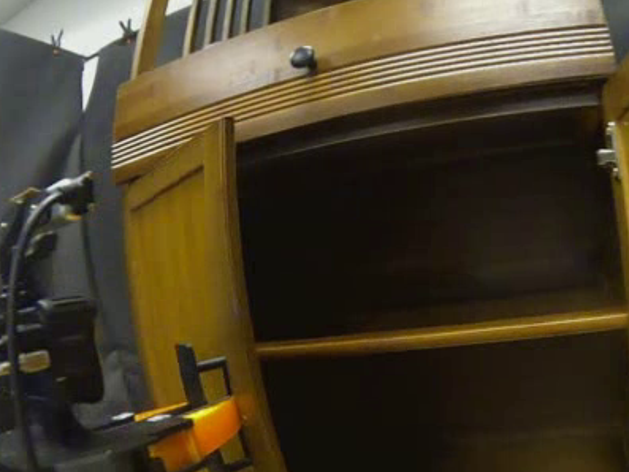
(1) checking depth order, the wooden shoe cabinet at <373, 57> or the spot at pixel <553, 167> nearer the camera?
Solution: wooden shoe cabinet at <373, 57>
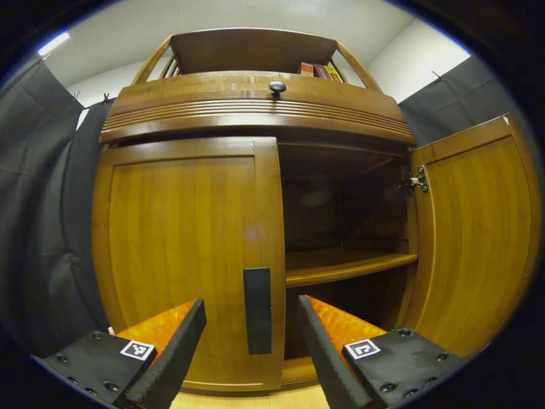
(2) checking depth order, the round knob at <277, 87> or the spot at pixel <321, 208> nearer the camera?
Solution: round knob at <277, 87>
